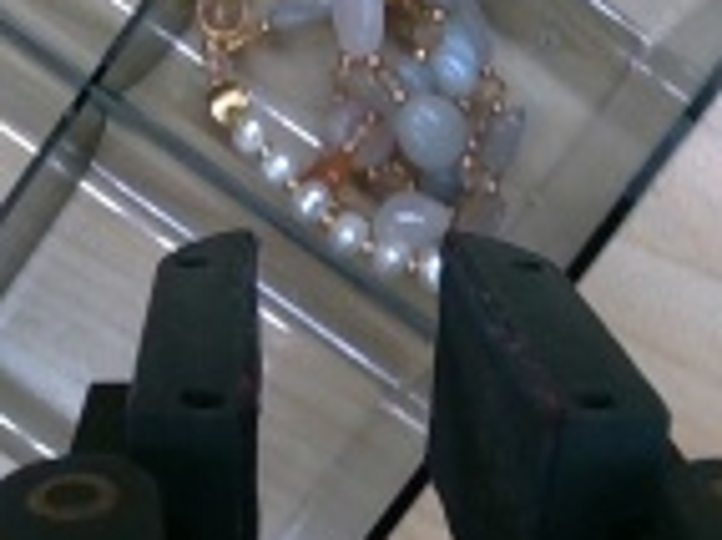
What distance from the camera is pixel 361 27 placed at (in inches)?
6.62

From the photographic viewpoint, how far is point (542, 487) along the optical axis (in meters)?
0.076

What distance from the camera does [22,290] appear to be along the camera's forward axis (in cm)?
16.9

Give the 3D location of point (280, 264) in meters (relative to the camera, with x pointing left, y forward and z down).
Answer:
(0.013, 0.170, -0.001)

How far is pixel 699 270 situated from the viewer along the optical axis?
6.82 inches

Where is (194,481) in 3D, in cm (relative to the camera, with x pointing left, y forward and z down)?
(1.1, 7.4, 1.4)

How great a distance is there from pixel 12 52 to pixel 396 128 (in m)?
0.060

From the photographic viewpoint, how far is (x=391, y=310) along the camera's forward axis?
0.560 ft

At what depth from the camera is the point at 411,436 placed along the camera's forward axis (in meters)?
0.172

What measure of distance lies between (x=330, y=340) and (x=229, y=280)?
0.077 m

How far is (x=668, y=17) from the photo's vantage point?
0.168m

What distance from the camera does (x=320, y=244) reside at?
0.170 metres

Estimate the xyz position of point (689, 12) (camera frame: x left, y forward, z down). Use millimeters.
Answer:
(-47, 165, -37)

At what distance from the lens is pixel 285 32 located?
0.551 feet

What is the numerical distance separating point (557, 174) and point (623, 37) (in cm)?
2.2
